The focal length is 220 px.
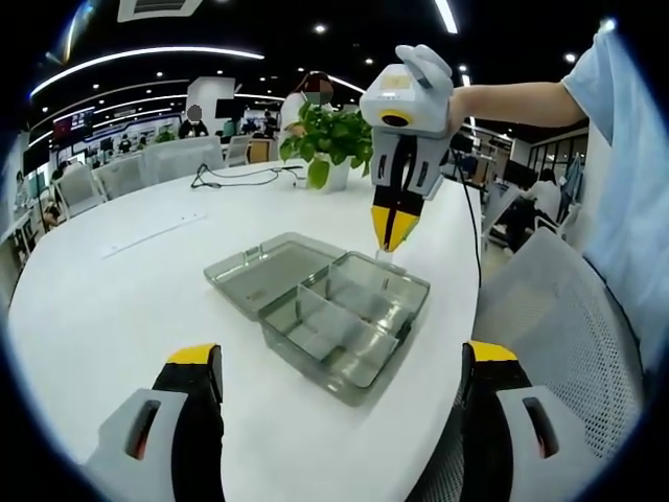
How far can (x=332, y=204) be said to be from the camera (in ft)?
1.984

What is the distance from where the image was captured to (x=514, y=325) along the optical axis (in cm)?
21.2

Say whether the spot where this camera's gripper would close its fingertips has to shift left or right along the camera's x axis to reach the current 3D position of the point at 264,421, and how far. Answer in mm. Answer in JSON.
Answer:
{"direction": "left", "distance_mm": 64}

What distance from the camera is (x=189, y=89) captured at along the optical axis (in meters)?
3.034

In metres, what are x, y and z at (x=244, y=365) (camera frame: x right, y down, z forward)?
(-0.090, 0.109, 0.173)

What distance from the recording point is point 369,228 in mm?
486

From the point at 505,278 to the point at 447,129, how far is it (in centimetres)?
25.4

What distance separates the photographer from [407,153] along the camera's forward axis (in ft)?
0.684

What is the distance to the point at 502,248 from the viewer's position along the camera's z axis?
2.382 meters

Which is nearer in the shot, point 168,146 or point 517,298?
point 517,298

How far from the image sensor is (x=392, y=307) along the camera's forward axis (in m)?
0.267

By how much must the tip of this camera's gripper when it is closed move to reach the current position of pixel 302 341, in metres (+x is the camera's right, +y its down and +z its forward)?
(-0.042, 0.035, 0.095)

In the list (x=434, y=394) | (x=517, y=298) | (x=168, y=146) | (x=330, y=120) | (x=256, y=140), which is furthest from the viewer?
(x=256, y=140)

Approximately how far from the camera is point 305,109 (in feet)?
2.056

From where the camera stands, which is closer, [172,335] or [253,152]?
[172,335]

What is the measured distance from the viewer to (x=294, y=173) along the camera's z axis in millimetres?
929

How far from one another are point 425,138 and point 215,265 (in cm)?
28.1

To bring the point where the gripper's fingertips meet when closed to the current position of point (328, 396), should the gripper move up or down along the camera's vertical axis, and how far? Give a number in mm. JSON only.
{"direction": "down", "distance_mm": 69}

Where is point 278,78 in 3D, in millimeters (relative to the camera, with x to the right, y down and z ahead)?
(-1475, -4107, 3977)

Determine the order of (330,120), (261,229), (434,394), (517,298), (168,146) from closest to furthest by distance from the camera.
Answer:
(434,394) < (517,298) < (261,229) < (330,120) < (168,146)

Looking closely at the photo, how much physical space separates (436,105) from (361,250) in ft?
0.938

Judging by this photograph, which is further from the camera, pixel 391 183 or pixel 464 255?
pixel 464 255

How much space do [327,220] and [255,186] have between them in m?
0.369

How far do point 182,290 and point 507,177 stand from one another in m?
4.109

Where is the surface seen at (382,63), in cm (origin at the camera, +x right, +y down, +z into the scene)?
(84.3, -373.8, 318.2)

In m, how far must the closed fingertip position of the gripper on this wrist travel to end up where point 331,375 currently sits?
0.043
